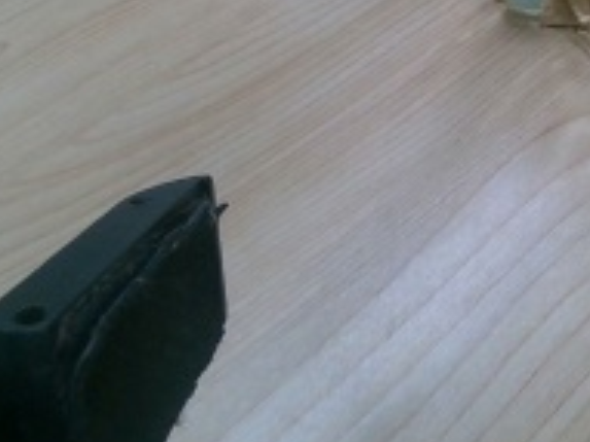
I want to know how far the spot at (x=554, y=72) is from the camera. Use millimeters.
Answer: 209 mm
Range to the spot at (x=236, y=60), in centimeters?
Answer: 23 cm
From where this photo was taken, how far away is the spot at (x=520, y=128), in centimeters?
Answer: 20 cm
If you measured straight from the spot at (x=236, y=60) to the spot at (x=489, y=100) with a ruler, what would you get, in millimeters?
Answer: 86 mm
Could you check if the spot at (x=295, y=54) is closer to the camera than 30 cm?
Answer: yes
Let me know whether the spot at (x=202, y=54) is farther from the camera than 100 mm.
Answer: yes
